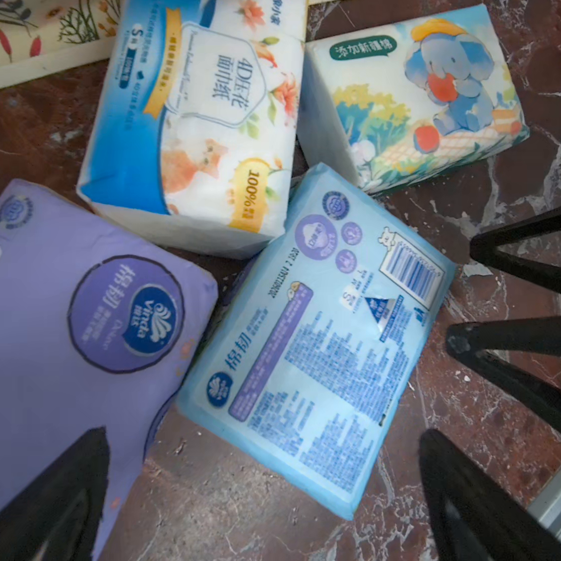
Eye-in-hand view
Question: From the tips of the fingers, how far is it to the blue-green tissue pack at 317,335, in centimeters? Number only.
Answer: 7

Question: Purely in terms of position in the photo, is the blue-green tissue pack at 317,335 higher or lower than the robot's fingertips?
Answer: higher

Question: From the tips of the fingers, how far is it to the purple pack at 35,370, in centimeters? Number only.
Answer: 10

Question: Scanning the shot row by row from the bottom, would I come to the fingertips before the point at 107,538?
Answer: no

